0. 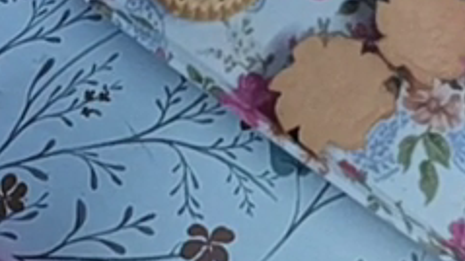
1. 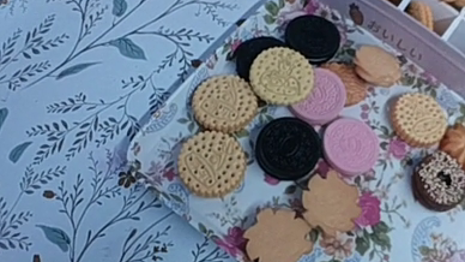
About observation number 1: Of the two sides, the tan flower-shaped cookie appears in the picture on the right.
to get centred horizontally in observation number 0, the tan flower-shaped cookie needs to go left.
